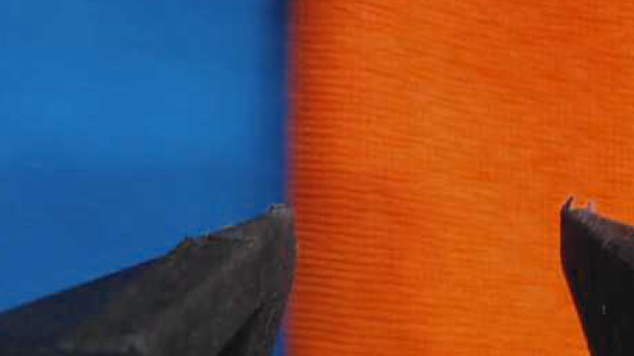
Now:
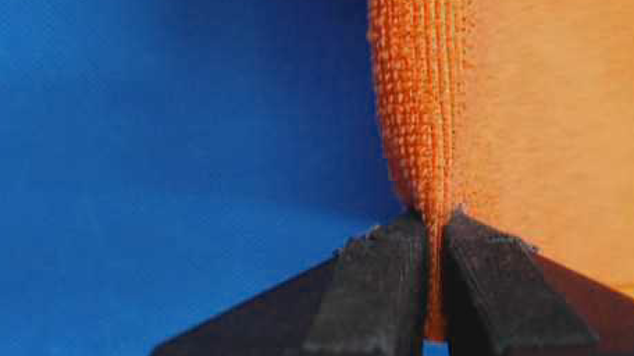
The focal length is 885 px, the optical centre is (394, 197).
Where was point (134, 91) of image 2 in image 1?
[45, 152]
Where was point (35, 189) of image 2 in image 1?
out of view
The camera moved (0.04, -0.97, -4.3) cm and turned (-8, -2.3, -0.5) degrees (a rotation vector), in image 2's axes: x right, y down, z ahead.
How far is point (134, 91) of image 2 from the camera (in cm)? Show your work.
Match in image 1: (45, 152)
Lens distortion: small
Without the rotation = (45, 152) rotated by (8, 2.3, 0.5) degrees = (81, 25)
Parallax in y = 25 − 91 = -66 px
Pixels from centre = 25 − 197 = -172 px
Depth = (focal length × move down − pixels from centre × move ahead) / parallax = (885 × (-0.97) − (-172) × (-4.3)) / (-66) = (-858.45 − 739.6) / (-66) = -1598.05 / (-66) = 24.2 cm
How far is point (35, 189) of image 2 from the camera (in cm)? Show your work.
Match in image 1: out of view, so can't triangulate
Depth by eye ≈ 24.2 cm
